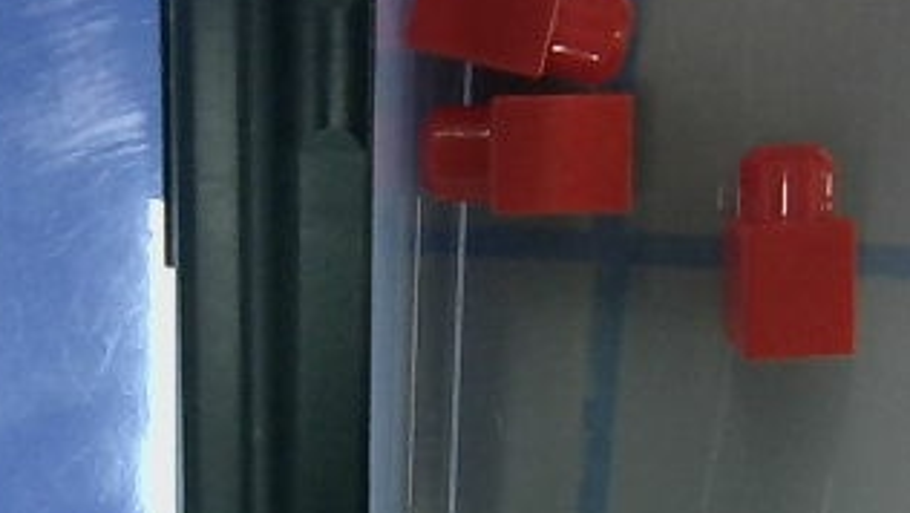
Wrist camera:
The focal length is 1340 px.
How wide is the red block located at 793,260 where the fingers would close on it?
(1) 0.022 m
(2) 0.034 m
2

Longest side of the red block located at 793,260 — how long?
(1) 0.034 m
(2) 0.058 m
2

